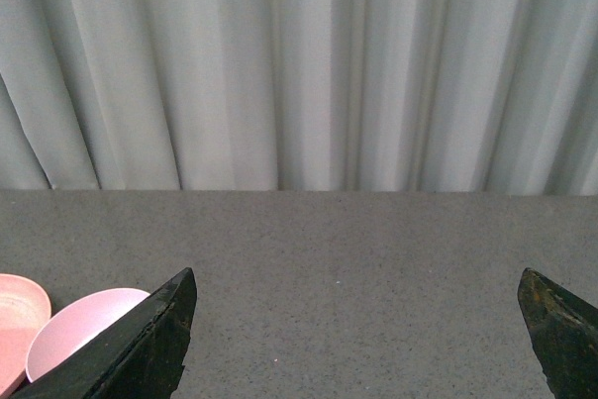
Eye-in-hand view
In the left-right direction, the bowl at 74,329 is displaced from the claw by 26 centimetres left.
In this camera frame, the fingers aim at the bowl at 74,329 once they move down.
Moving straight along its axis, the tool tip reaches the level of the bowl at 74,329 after 20 centimetres.
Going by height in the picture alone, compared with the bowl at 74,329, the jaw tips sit higher.
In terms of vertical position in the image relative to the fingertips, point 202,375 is further down.
